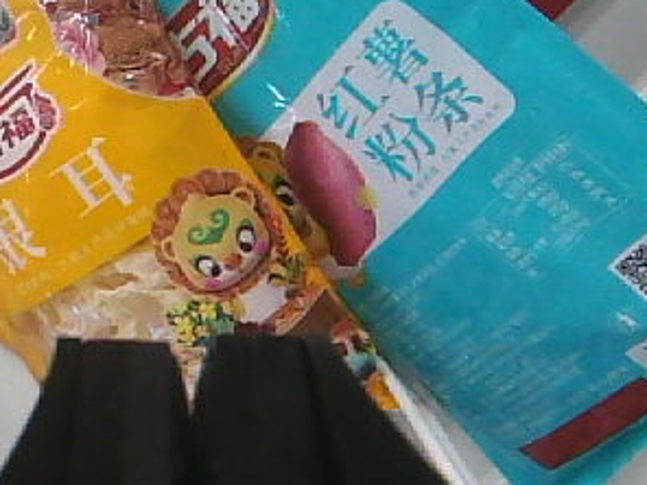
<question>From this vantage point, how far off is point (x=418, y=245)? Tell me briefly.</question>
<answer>47.9cm, roughly.</answer>
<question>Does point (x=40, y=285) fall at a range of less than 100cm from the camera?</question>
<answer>Yes.</answer>
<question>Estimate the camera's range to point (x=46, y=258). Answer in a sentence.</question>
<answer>I'd say 48.4cm.</answer>
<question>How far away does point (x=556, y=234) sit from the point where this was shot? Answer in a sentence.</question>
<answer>Its depth is about 46.9cm.</answer>
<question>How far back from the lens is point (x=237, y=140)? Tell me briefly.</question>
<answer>47.7cm or so.</answer>
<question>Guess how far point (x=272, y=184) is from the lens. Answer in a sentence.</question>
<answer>The depth is 48.6cm.</answer>
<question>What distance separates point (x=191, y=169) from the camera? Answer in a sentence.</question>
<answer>I'd estimate 46.8cm.</answer>
